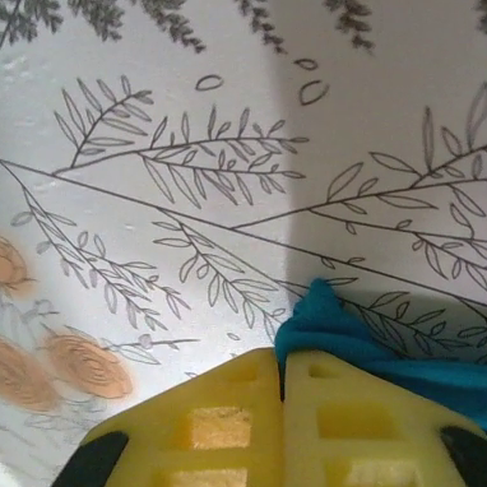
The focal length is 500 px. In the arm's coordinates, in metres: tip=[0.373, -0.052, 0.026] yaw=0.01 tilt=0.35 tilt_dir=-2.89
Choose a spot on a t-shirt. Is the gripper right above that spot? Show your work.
T-shirt: at (337, 325)
Spot straight below the gripper: (301, 331)
Offset right in the image ≈ 0.007 m
Offset up in the image ≈ 0.008 m
Image right, in the arm's axes = (cos(yaw), sin(yaw)) = (cos(0.01), sin(0.01)) = (1.000, 0.010)
Image up, in the arm's axes = (-sin(yaw), cos(yaw)) = (-0.010, 1.000)
Move = offset right × image right + offset up × image up = 0.007 × (1.000, 0.010) + 0.008 × (-0.010, 1.000) = (0.007, 0.008) m
Target = tip + move = (0.373, -0.052) + (0.007, 0.008) = (0.380, -0.044) m
Length of the move = √(0.007² + 0.008²) = 0.011 m
Lined up (within 0.02 m)? 0.011 < 0.02, so yes
